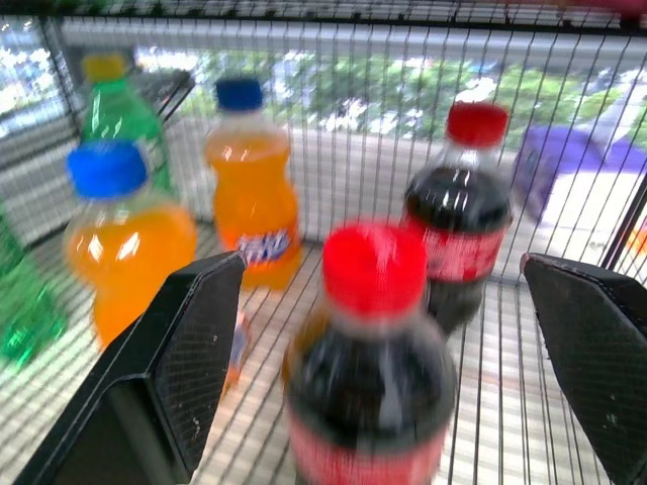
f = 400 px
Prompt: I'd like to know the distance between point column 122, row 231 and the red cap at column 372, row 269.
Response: 0.114 metres.

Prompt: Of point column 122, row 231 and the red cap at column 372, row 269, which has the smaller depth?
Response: The red cap at column 372, row 269.

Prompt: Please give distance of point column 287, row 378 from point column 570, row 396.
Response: 0.091 metres.

